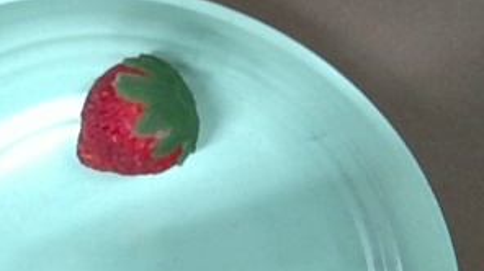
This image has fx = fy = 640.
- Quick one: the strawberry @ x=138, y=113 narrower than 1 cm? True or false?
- False.
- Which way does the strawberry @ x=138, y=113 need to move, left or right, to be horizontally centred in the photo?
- Right.
